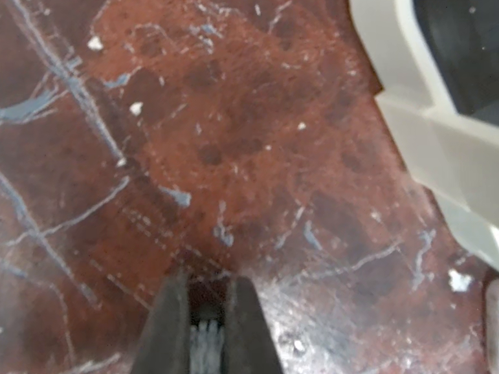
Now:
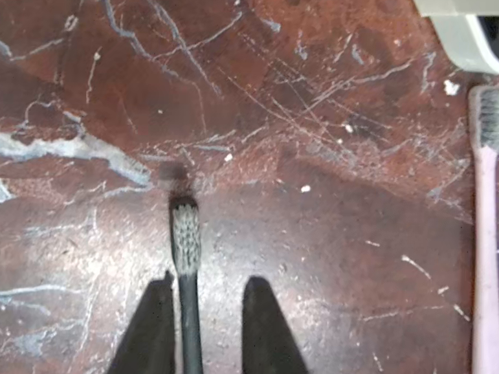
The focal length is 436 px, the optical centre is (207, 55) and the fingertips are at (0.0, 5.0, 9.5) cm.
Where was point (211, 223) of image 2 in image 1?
out of view
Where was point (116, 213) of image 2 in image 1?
out of view
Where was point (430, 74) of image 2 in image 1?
[427, 261]
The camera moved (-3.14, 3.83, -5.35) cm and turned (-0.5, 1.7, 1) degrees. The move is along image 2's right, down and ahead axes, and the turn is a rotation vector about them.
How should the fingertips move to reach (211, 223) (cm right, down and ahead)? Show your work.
Match in image 1: out of view, so can't triangulate
Depth by eye ~ 15.3 cm
Right of the camera ~ 0.1 cm
Down from the camera ~ 5.5 cm
From the fingertips = (right, down, depth) - fingertips = (0.1, 5.5, 15.3) - (0.0, 5.0, 9.5) = (0.1, 0.5, 5.8) cm
Between the fingers? no
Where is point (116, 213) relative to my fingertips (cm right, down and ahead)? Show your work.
Match in image 1: out of view, so can't triangulate
Depth by eye ~ 14.8 cm
Right of the camera ~ -3.1 cm
Down from the camera ~ 5.0 cm
From the fingertips = (right, down, depth) - fingertips = (-3.1, 5.0, 14.8) - (0.0, 5.0, 9.5) = (-3.1, 0.0, 5.3) cm
Between the fingers? no
